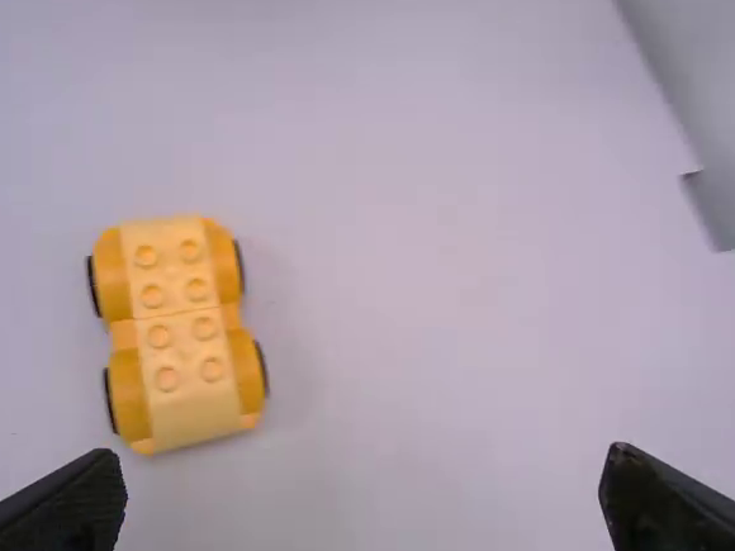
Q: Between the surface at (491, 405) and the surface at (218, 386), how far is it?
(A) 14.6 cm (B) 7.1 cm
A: A
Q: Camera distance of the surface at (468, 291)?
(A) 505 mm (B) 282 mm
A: B
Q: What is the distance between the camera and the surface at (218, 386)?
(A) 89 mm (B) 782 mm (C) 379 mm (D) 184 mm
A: D
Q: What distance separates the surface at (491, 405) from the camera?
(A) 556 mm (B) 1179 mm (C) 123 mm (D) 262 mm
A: D
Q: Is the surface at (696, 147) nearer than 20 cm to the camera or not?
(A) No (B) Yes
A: A
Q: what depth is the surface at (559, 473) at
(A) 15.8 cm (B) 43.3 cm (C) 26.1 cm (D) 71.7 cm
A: C
